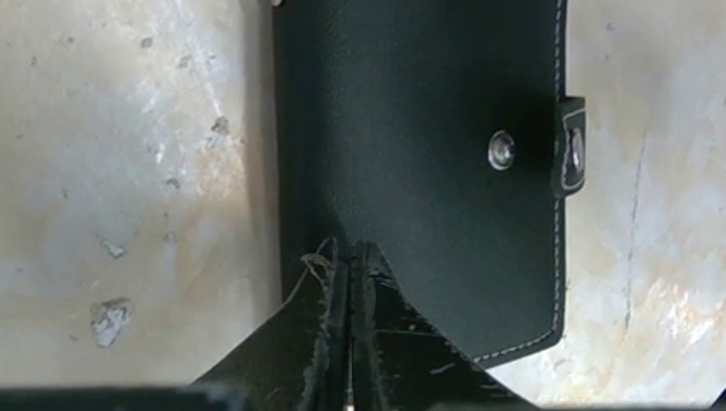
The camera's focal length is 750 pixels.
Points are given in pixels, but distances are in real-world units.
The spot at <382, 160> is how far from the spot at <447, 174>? 0.7 inches
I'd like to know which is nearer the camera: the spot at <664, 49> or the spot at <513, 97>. the spot at <513, 97>
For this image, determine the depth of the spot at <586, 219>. 9.0 inches
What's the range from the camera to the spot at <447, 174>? 6.8 inches
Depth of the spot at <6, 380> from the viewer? 5.4 inches
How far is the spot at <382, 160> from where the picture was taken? 6.5 inches
